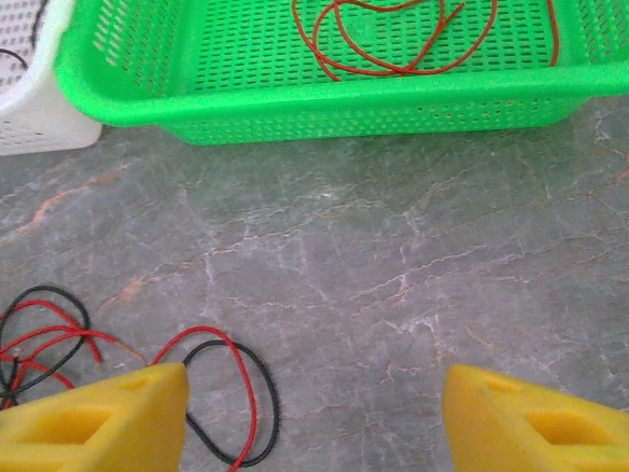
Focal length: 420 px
Looking at this photo, what's the depth of the spot at 535,196 in cm? -> Seen from the camera, the spot at 535,196 lies at a depth of 27.8 cm.
Give me the range from the camera to the spot at 75,398. Report lengths in cm. -> The z-distance from the camera to the spot at 75,398 is 7.4 cm.
If I'm looking through this camera, how far away is the spot at 5,333 in cm? -> The estimated depth of the spot at 5,333 from the camera is 31.6 cm.
How far from the camera would you say the spot at 354,212 is in cm? -> The distance from the camera to the spot at 354,212 is 29.7 cm.
What is the Euclidean distance between the spot at 5,333 and the spot at 75,398 in cm? -> Going straight from the spot at 5,333 to the spot at 75,398 covers 31.1 cm.
